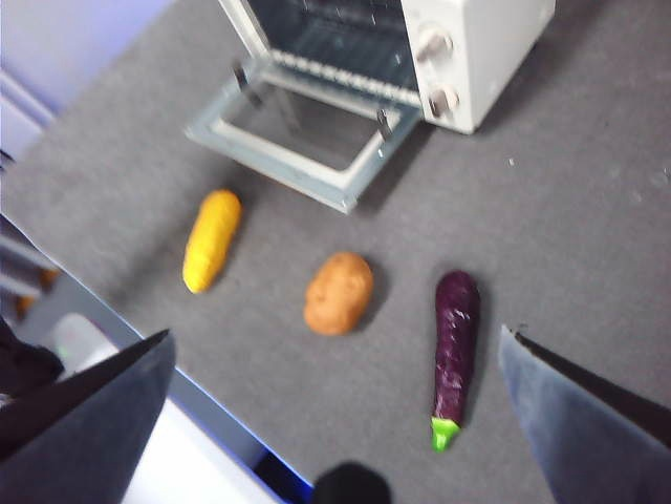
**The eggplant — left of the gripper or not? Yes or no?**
No.

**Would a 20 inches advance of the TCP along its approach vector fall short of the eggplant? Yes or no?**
No.

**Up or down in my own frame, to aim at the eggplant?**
Down.

